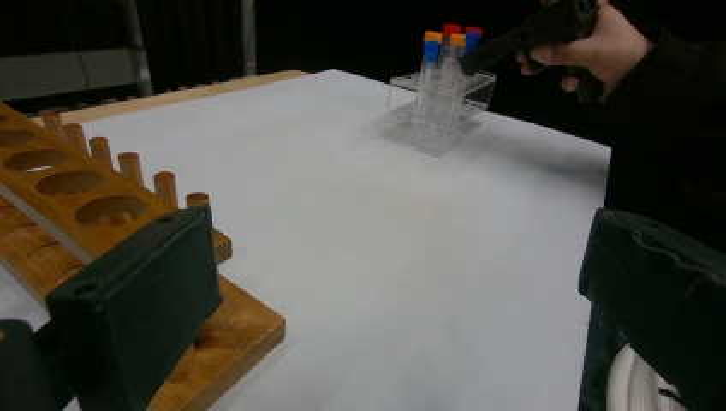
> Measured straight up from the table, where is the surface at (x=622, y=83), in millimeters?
110 mm
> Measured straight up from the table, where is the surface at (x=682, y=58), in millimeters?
139 mm
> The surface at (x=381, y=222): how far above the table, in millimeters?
0 mm
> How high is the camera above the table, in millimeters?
171 mm
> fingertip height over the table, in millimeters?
106 mm
